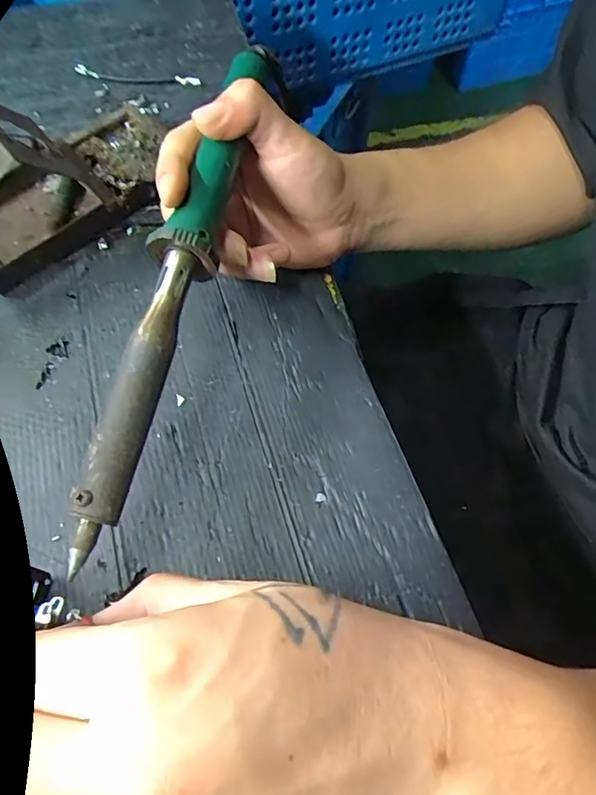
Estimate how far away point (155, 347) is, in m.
0.221
